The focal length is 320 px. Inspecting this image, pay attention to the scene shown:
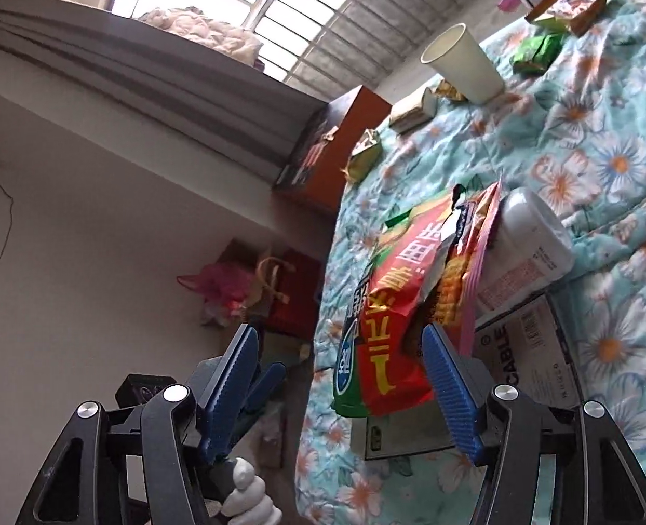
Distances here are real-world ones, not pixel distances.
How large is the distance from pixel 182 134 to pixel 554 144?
147.4 centimetres

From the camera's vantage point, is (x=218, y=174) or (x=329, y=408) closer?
(x=329, y=408)

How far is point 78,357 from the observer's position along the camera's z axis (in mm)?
1145

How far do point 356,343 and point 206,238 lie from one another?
1382mm

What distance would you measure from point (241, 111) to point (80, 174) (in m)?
0.834

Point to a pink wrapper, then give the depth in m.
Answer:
[481, 253], 0.164 m

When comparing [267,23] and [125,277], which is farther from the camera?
[267,23]

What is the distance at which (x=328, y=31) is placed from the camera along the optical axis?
1776 millimetres

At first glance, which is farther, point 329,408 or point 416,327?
point 329,408

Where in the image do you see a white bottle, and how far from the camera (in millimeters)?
(536, 243), 149 millimeters

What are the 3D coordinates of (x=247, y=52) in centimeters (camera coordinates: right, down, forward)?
(-47.6, -126.4, 159.5)

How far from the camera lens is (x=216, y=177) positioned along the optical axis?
1327 millimetres

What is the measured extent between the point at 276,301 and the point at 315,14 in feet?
6.095

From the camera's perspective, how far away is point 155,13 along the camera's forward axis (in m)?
1.291

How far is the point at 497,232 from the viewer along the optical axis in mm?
169

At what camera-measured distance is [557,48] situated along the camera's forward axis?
0.217 meters

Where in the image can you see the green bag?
[346, 367]

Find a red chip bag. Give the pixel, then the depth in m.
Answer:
[401,321], 0.173 m

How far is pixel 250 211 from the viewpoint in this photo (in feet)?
4.474

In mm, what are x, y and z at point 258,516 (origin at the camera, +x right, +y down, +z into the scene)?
(-61, 228, 215)

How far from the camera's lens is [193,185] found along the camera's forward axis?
1.242 m
